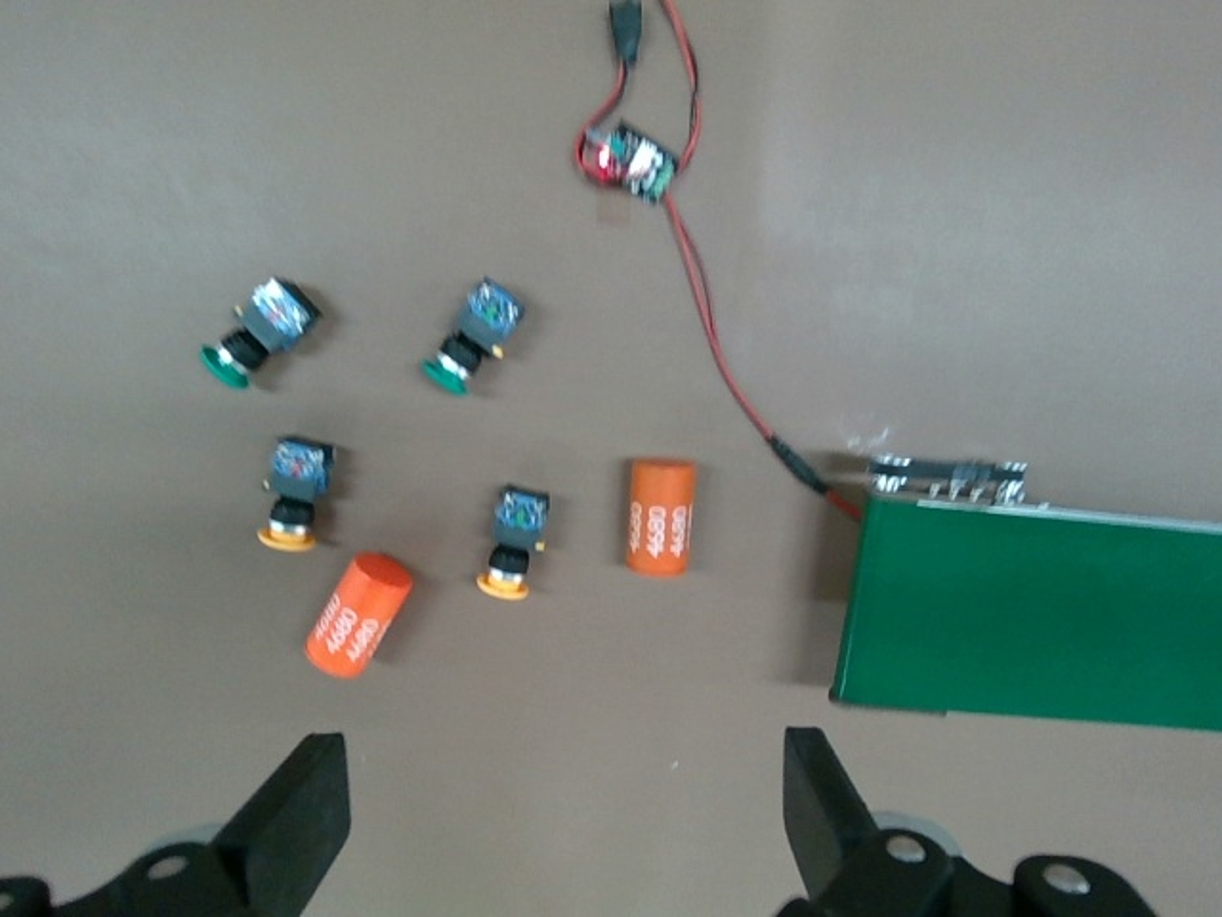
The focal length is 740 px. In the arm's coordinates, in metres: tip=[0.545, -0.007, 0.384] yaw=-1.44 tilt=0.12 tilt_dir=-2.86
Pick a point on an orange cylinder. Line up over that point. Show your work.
Orange cylinder: at (371, 593)
Going straight down, the gripper lands at: (593, 443)
Error right in the picture ≈ -0.159 m
Error up in the picture ≈ -0.095 m
Picture right, in the arm's axes = (cos(yaw), sin(yaw)) = (cos(-1.44), sin(-1.44)) = (0.130, -0.991)
Picture up, in the arm's axes = (-sin(yaw), cos(yaw)) = (0.991, 0.130)
Move = error right * picture right + error up * picture up = -0.159 * (0.130, -0.991) + (-0.095) * (0.991, 0.130) = (-0.115, 0.145) m
Target = tip + move = (0.545, -0.007) + (-0.115, 0.145) = (0.430, 0.138) m
Distance to move = sqrt((-0.115)^2 + 0.145^2) = 0.185 m
Lined up before moving (within 0.02 m)? 0.185 >= 0.02, so no
